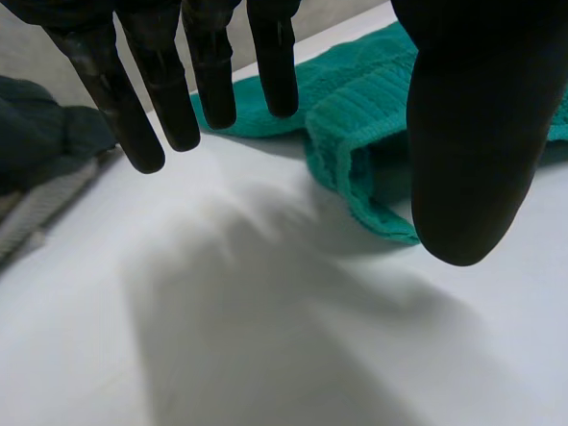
Question: Depth of pixel (x=227, y=324) from the viewer? Use cm. Answer in a sentence.
Answer: From the viewpoint of this photo, pixel (x=227, y=324) is 15.3 cm away.

Question: In this picture, how far from the camera is pixel (x=93, y=207)? Use cm. Answer in a sentence.
Answer: The estimated depth of pixel (x=93, y=207) from the camera is 30.2 cm.

Question: I want to know how far pixel (x=131, y=178) is from the camera. Use cm. Answer in a sentence.
Answer: Seen from the camera, pixel (x=131, y=178) lies at a depth of 33.2 cm.

Question: Checking: how far is pixel (x=121, y=366) from my camera right now? Use cm. Answer in a sentence.
Answer: The depth of pixel (x=121, y=366) is 14.8 cm.

Question: Tell me the distance between pixel (x=23, y=34) and pixel (x=121, y=366). Use cm. Answer in a sentence.
Answer: In the real scene, pixel (x=23, y=34) and pixel (x=121, y=366) are separated by 56.3 cm, point to point.

Question: Between pixel (x=131, y=178) and pixel (x=93, y=207), how far is it? Use cm. Answer in a sentence.
Answer: A straight line from pixel (x=93, y=207) to pixel (x=131, y=178) would be 4.4 cm long.

